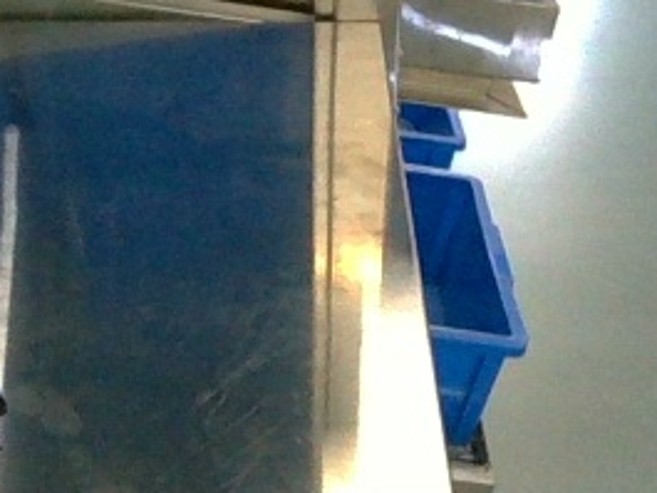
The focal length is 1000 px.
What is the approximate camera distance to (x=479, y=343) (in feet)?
3.478

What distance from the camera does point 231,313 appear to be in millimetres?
448

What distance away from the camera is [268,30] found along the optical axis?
2.343 ft

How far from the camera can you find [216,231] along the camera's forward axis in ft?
1.650

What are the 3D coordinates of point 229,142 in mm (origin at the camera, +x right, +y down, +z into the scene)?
(-59, -62, 584)

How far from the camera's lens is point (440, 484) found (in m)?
0.368

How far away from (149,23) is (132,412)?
405 mm

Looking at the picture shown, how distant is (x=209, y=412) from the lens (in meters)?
0.396

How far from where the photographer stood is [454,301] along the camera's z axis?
1280 mm

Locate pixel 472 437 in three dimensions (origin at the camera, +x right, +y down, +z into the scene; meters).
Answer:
(0.161, 0.215, 1.143)

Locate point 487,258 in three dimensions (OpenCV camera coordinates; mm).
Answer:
(190, 14, 1208)

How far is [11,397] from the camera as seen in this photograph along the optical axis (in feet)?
1.313

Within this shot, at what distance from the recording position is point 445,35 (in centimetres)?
79.5
